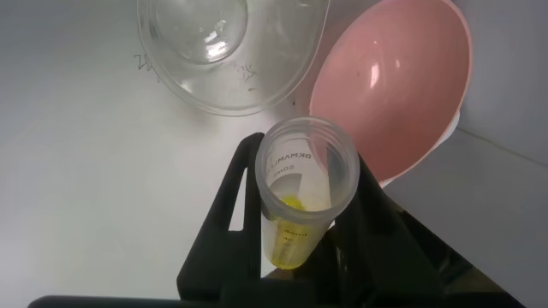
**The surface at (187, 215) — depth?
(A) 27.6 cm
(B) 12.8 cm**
A

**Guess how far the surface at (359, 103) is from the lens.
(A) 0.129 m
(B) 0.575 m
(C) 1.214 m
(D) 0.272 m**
D

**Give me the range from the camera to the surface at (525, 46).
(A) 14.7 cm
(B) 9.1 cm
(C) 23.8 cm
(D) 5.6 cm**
C

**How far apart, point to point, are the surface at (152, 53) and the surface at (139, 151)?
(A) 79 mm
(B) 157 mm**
A

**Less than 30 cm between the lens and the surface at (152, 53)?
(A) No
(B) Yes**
B

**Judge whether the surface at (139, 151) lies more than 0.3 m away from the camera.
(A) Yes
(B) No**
B

